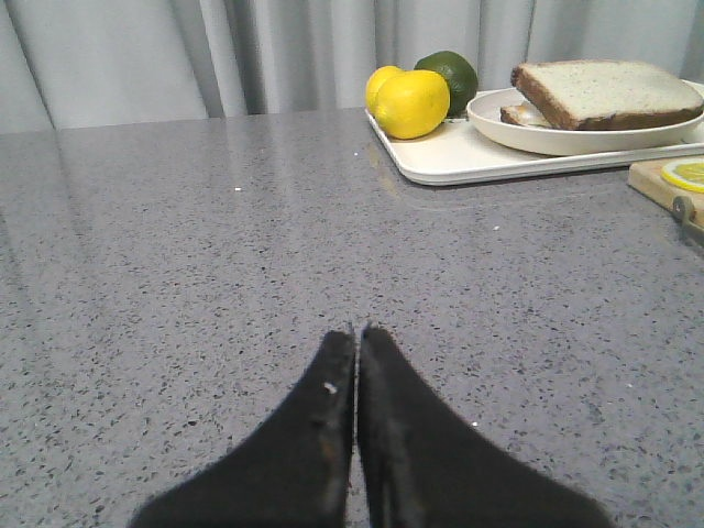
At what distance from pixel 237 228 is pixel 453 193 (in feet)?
0.529

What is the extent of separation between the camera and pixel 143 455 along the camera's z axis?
197 millimetres

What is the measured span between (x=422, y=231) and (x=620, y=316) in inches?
5.13

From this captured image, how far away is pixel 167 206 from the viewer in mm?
422

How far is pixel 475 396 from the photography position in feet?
0.692

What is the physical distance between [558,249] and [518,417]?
141mm

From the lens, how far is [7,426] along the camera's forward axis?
21.6 cm

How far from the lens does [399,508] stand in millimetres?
66

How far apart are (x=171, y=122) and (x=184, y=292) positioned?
438 mm

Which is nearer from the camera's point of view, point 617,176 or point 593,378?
point 593,378

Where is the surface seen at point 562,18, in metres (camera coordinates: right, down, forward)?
(0.264, -0.278, 0.684)

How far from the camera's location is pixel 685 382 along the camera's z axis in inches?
8.30

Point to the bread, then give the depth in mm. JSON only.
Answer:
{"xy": [605, 94], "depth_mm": 450}

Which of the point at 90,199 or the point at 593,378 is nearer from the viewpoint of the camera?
the point at 593,378

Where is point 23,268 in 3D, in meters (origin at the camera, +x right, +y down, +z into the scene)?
(-0.207, 0.018, 0.342)

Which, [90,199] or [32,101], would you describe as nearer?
[90,199]

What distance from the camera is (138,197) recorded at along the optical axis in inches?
17.53

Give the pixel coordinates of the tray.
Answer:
[462, 166]

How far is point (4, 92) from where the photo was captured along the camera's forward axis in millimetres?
632
